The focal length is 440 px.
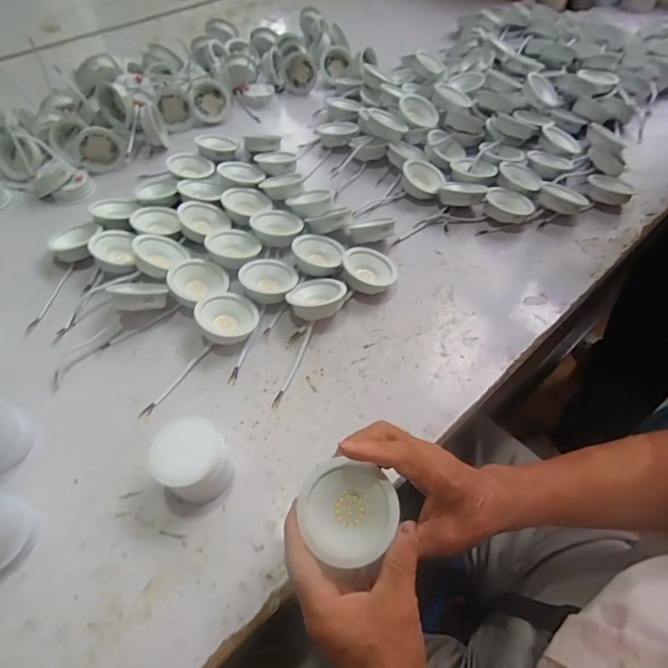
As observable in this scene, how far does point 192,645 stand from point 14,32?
1646mm

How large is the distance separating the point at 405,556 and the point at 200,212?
1.693 ft

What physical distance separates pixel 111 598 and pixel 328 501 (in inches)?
8.15

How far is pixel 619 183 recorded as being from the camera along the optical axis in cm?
67.6

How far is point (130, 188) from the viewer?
714 mm

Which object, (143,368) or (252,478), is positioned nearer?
(252,478)

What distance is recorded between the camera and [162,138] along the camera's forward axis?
769mm

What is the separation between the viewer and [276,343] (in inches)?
20.66

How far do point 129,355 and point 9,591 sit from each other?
9.46 inches

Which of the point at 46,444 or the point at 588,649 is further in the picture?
the point at 46,444

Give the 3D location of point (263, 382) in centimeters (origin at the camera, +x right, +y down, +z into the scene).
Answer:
(-7.9, 5.4, 49.4)

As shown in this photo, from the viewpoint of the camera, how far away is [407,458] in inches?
12.05

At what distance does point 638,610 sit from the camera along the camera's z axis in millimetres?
282

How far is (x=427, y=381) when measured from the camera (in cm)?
49.3

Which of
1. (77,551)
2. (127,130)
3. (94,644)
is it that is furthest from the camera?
(127,130)

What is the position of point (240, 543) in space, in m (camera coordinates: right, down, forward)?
(-0.084, 0.188, 0.396)

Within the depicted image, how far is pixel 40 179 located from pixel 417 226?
1.875 feet

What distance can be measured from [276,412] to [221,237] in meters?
0.266

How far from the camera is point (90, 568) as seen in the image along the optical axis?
1.252ft

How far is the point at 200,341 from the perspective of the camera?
524 mm

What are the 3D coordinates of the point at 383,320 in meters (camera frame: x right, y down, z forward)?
(0.061, -0.017, 0.545)

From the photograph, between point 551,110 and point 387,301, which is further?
point 551,110

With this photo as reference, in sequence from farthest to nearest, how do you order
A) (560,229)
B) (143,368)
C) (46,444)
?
(560,229), (143,368), (46,444)
